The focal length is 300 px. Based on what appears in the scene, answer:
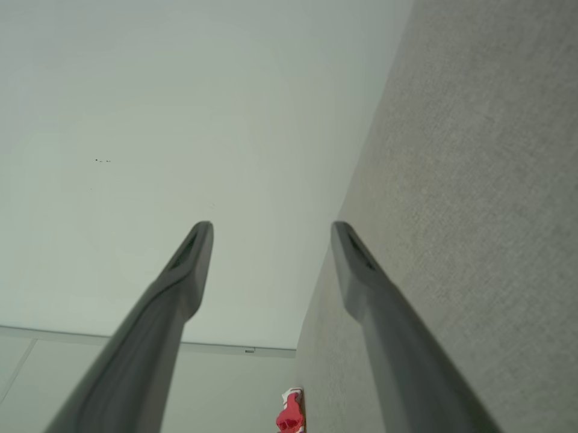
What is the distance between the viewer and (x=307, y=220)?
74.9 centimetres

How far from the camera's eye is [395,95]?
33.0 cm

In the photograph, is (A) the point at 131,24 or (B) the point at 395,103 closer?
(B) the point at 395,103

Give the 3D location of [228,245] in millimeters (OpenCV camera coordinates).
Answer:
(-167, 78, 803)

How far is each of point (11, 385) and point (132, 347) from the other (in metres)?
1.206

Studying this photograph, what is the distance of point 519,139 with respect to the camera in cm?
16.6

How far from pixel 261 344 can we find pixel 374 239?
3.097 ft

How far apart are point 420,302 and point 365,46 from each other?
46.1 centimetres

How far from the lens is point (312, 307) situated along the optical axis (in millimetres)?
617

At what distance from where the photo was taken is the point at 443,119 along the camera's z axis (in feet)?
0.766

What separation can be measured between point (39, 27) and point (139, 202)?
39.5 centimetres

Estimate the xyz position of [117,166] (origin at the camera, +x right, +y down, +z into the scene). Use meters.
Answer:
(-0.397, -0.116, 0.651)

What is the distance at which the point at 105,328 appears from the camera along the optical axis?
1.067 m

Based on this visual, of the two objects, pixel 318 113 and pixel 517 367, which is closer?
pixel 517 367

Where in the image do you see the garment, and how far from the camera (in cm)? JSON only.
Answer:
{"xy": [289, 415], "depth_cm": 56.9}

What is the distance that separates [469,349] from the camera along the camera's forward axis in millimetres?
186

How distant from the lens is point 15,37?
48.2 centimetres

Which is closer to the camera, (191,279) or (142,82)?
(191,279)
